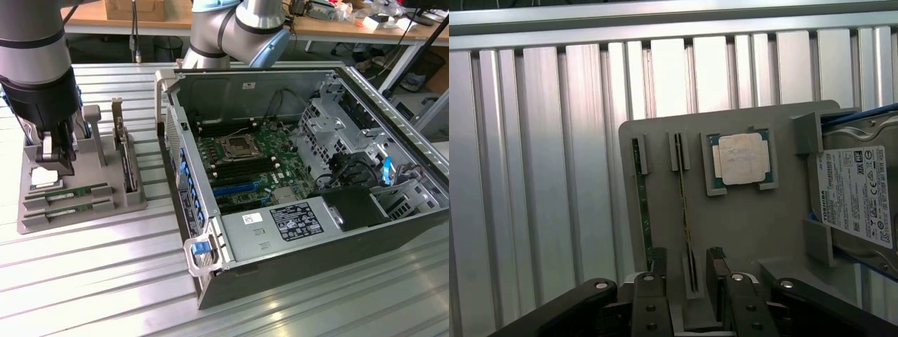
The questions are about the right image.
<question>How far from the camera would you say the grey holder at [743, 231] is? Measure in cm.</question>
<answer>It's roughly 25.3 cm from the lens.</answer>
<question>Which is the more faraway one, the spot at [656, 286] or the spot at [551, 58]?</question>
<answer>I think the spot at [551, 58].</answer>
<question>For the log: distance between the ribbed table at [533, 174] and the grey holder at [743, 231]? Measure in cm.</question>
<answer>It's about 20.2 cm.</answer>
<question>Using depth, how far is the spot at [656, 286] from the spot at [745, 87]? Measure in cm.</question>
<answer>Approximately 21.4 cm.</answer>
